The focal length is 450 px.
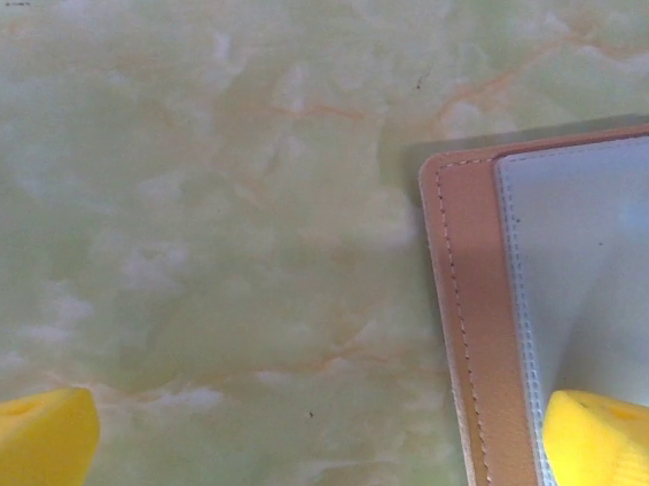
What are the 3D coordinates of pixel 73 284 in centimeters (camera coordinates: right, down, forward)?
(-5.7, 0.9, 10.1)

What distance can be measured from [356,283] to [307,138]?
36 millimetres

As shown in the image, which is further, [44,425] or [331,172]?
[331,172]

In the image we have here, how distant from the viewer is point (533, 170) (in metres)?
0.099

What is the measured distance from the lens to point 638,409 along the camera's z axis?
81mm

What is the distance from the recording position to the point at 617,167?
99 mm

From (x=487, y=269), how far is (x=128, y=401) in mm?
86

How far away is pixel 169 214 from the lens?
0.103 meters

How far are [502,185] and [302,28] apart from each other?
6.0 cm

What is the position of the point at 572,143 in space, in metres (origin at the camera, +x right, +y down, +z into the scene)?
(0.056, -0.022, 0.102)

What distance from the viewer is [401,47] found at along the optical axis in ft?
0.357

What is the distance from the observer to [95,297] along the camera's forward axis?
0.330 feet

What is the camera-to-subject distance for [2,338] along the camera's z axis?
99mm

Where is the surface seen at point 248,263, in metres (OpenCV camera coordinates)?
(-0.017, 0.005, 0.103)

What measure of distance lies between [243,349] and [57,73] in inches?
3.07

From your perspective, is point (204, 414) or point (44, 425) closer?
point (44, 425)

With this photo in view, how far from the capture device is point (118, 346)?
10.0 centimetres

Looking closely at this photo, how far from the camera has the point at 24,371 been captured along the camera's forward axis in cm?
9.9

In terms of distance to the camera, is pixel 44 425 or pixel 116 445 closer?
pixel 44 425

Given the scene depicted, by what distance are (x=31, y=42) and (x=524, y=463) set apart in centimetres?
14.9

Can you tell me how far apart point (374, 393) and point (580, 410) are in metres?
0.041
